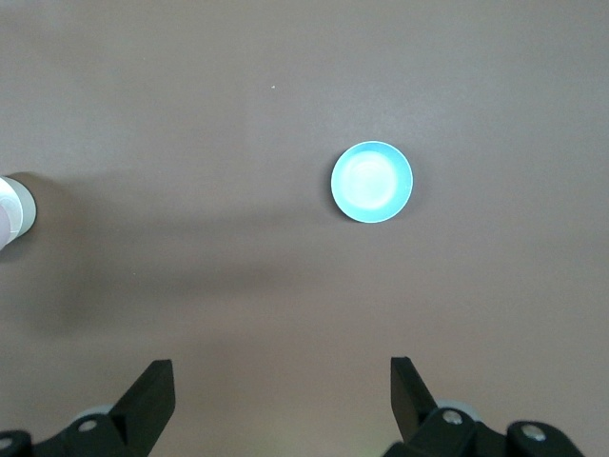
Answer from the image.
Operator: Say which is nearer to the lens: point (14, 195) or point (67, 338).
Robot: point (14, 195)
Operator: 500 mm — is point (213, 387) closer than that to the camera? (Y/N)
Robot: N
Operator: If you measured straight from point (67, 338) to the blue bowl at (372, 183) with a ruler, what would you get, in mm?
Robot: 588
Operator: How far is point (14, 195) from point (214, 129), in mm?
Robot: 308
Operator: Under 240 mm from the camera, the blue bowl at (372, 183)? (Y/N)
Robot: N
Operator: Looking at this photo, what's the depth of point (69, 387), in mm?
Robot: 652
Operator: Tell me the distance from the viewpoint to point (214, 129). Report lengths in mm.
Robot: 573
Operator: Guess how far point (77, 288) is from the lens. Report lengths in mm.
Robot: 623
